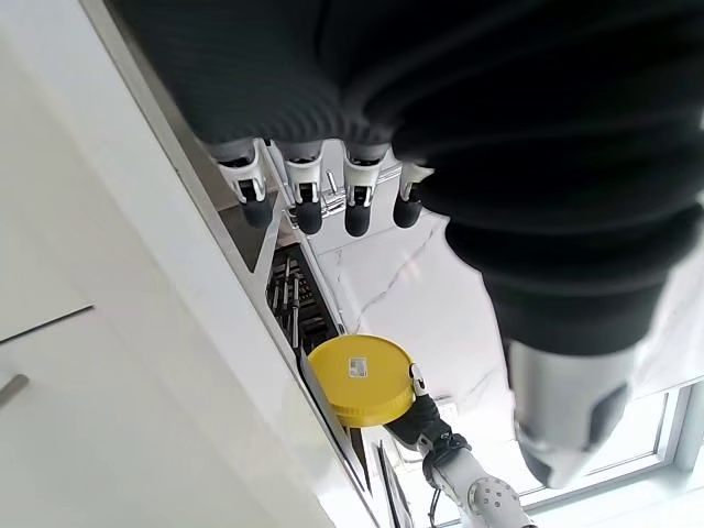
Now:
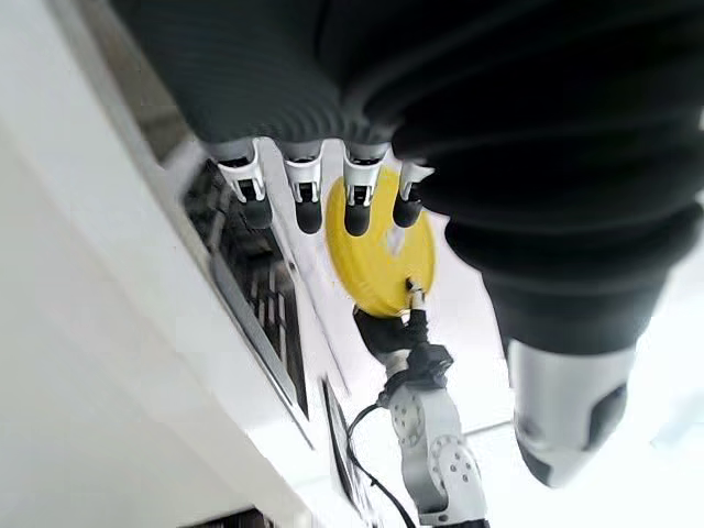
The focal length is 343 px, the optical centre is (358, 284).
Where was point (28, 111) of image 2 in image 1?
[190, 265]
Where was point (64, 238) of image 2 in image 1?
[202, 348]
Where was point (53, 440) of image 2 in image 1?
[147, 509]
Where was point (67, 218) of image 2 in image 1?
[207, 334]
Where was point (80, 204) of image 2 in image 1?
[216, 323]
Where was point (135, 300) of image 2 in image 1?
[245, 392]
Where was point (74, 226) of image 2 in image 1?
[210, 339]
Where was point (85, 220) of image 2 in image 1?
[218, 334]
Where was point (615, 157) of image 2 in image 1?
on the gripper
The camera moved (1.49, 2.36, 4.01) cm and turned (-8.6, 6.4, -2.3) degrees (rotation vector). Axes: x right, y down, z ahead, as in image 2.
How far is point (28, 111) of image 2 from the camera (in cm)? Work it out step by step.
Same point in image 1: (190, 265)
Lens distortion: small
Without the rotation = (190, 265) rotated by (8.6, -6.4, 2.3) degrees = (137, 201)
Parallax in x = 137 - 28 = 109 px
Pixels from centre = 137 - 358 = -221 px
Depth = (focal length · move right - pixels from centre · move ahead) / parallax = (343 · 1.49 - (-221) · 4.01) / 109 = (511.07 - (-886.21)) / 109 = 1397.28 / 109 = 12.8 cm
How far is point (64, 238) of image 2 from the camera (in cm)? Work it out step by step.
Same point in image 1: (202, 348)
Lens distortion: small
Without the rotation = (202, 348) rotated by (8.6, -6.4, 2.3) degrees = (154, 291)
Parallax in x = 154 - 64 = 90 px
Pixels from centre = 154 - 358 = -204 px
Depth = (focal length · move right - pixels from centre · move ahead) / parallax = (343 · 1.49 - (-204) · 4.01) / 90 = (511.07 - (-818.04)) / 90 = 1329.11 / 90 = 14.8 cm
